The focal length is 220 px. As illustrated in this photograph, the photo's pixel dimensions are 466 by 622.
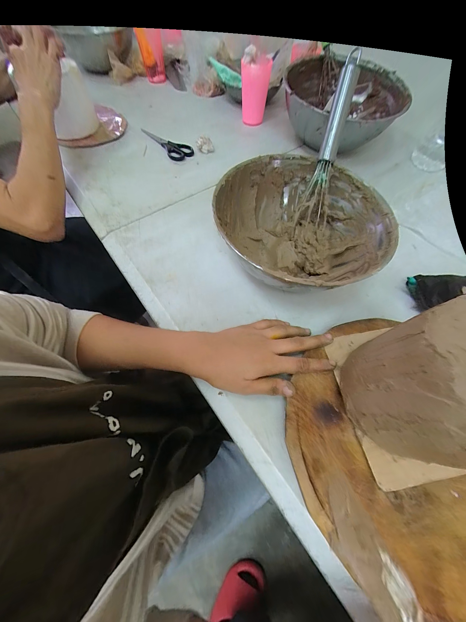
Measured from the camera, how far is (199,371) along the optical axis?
0.244 metres

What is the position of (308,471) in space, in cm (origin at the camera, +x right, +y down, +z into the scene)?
(7.8, 16.5, 22.3)

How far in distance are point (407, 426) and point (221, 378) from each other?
0.168 meters

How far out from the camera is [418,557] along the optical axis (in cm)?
19.4

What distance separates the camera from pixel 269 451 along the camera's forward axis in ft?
0.805

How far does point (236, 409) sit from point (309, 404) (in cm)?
8.7

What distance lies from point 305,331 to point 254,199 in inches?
9.35

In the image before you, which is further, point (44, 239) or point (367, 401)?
point (44, 239)

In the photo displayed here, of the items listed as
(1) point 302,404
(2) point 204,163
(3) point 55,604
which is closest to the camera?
(3) point 55,604

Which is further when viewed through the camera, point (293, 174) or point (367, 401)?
point (293, 174)

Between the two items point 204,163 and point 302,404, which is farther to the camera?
point 204,163

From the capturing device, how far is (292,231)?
34.9 cm

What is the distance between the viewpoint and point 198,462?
14.42 inches

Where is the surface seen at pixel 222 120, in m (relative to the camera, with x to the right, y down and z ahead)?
(-0.031, -0.542, 0.615)

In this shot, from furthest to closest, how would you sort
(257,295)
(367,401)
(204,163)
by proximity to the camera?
(204,163) > (257,295) > (367,401)

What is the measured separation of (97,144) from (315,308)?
0.596m

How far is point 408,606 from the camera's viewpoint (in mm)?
126

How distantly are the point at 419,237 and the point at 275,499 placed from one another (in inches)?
19.04

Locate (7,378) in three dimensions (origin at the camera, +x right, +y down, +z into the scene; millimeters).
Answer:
(-177, 53, 170)

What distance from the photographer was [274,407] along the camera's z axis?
265mm

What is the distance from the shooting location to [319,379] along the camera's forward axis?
0.265m

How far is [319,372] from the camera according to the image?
268 mm

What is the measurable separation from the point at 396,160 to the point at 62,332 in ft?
2.419
